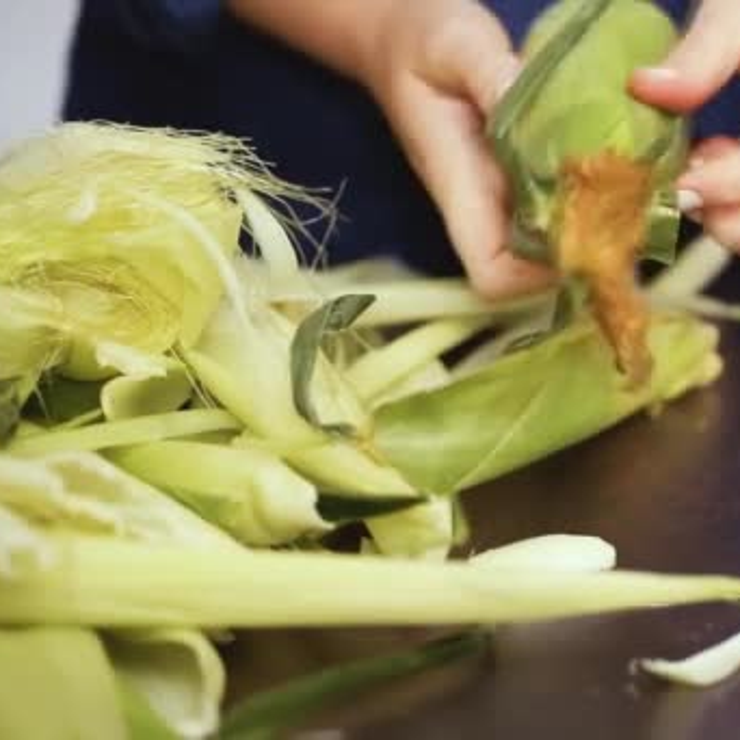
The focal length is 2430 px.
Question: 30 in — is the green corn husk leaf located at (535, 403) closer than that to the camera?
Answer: No

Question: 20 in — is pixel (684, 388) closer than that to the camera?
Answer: No

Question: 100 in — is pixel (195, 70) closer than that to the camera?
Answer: Yes

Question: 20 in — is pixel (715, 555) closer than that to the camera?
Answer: No

